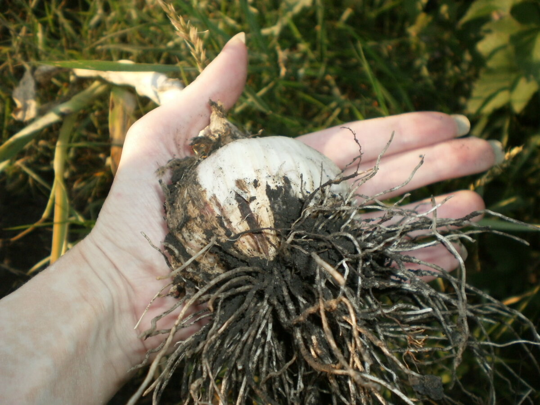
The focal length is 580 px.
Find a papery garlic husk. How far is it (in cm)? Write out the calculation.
Location: (245, 197)
Edges: (170, 231), (327, 159)
Size in the image = √((327 − 170)² + (231 − 159)²) = 173 px
Actual size ≈ 7.4 cm
Distance from the camera = focal length × actual size ÷ size in the image = 580 × 7.4 ÷ 173 = 24.8 cm
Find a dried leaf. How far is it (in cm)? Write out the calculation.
Location: (138, 82)
Edges: (74, 69), (181, 91)
Size in the image = √((181 − 74)² + (91 − 69)²) = 109 px
Actual size ≈ 5.8 cm
Distance from the camera = focal length × actual size ÷ size in the image = 580 × 5.8 ÷ 109 = 30.9 cm
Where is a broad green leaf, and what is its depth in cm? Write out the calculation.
Location: (113, 65)
Edges: (37, 62), (192, 69)
Size in the image = √((192 − 37)² + (69 − 62)²) = 155 px
Actual size ≈ 7.5 cm
Distance from the camera = focal length × actual size ÷ size in the image = 580 × 7.5 ÷ 155 = 28.1 cm
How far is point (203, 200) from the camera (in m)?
0.247
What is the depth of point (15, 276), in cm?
36.1
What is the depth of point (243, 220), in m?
0.243
